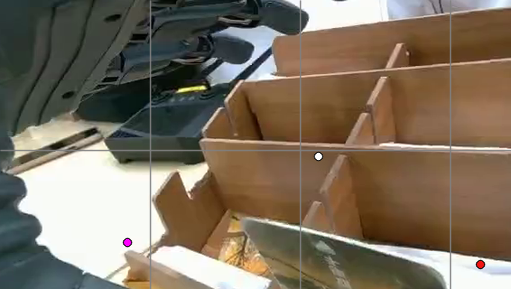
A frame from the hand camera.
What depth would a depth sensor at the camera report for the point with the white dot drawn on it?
18.5 centimeters
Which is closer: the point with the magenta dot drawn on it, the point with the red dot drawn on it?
The point with the red dot drawn on it
